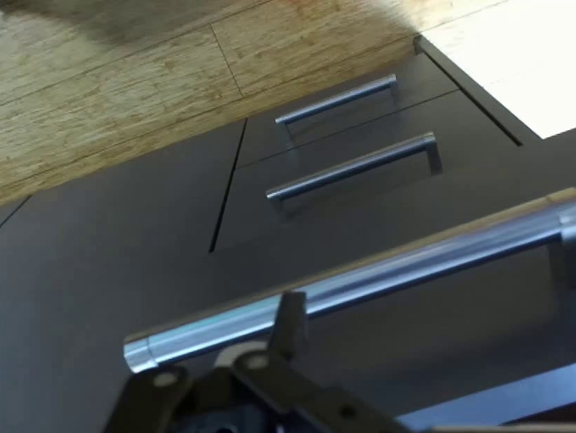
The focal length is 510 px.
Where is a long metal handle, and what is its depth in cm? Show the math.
Location: (380, 84)
Edges: (275, 123), (396, 78)
Apparent span = sqrt((396 - 275)^2 + (123 - 78)^2) = 129 px
Actual span ≈ 17.8 cm
Depth = focal length * actual span / apparent span = 510 * 17.8 / 129 = 70.4 cm
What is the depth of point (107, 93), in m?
0.96
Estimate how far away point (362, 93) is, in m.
0.71
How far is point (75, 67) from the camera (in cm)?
93.5
